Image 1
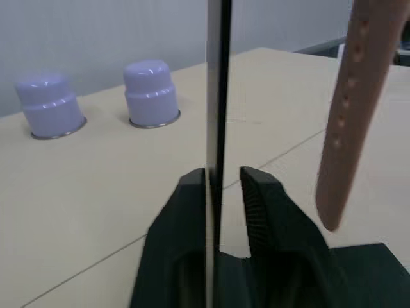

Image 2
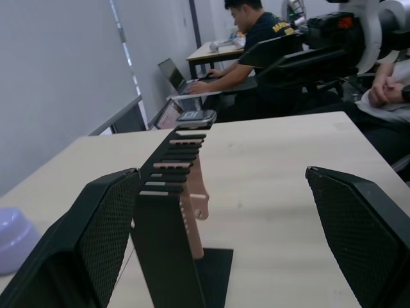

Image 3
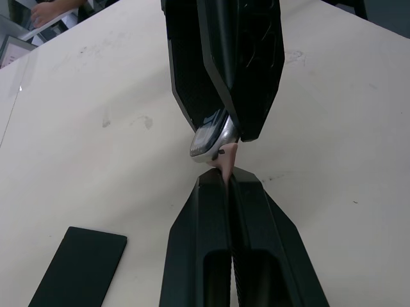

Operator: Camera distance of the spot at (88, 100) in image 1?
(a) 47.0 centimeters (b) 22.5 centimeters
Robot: (a) 47.0 centimeters
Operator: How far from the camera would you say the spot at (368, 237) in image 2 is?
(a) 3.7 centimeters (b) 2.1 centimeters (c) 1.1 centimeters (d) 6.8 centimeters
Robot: (d) 6.8 centimeters
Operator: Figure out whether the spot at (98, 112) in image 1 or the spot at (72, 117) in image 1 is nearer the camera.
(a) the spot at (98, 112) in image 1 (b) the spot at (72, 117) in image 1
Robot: (b) the spot at (72, 117) in image 1
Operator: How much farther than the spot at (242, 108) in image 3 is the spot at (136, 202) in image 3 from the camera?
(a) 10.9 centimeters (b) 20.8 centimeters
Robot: (a) 10.9 centimeters
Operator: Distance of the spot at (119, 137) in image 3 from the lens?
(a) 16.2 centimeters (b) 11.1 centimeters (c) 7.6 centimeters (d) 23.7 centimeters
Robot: (d) 23.7 centimeters
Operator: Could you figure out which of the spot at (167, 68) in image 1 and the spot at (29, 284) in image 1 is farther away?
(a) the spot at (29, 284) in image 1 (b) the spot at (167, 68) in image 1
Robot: (b) the spot at (167, 68) in image 1
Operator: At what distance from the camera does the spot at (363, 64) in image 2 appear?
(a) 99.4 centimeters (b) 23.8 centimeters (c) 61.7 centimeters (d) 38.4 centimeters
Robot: (b) 23.8 centimeters
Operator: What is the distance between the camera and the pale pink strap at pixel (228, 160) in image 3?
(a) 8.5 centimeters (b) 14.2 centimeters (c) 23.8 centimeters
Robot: (a) 8.5 centimeters
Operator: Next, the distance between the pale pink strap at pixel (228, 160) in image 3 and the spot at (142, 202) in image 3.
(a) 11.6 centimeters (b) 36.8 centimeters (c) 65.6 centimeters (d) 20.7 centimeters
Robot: (a) 11.6 centimeters
